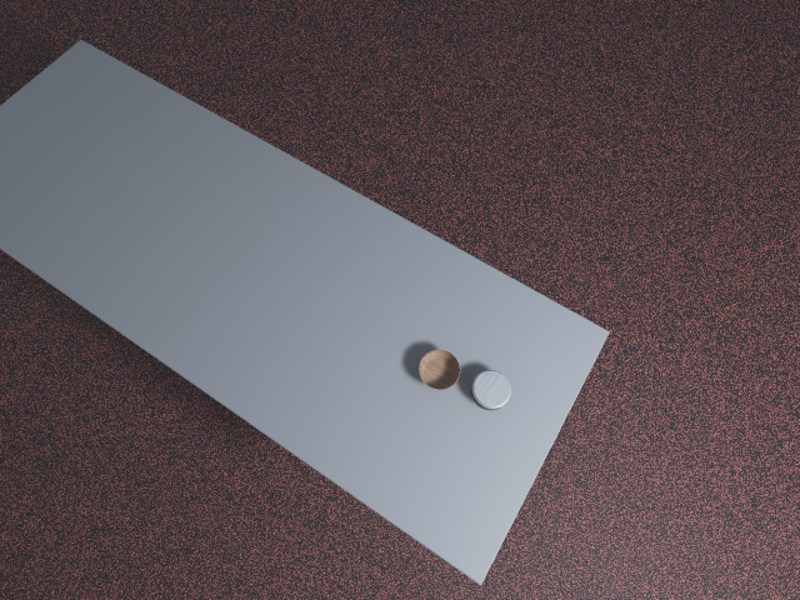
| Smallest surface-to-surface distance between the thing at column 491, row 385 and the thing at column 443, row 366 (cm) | 3 centimetres |
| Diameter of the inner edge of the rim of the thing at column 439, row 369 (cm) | 9 centimetres |
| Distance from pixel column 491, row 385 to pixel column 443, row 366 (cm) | 12 centimetres |
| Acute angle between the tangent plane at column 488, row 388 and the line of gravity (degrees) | 90 deg |
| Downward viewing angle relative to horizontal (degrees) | 67 deg |
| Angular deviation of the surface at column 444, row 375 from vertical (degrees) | 89 deg |
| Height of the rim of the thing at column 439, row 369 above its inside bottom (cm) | 3 centimetres |
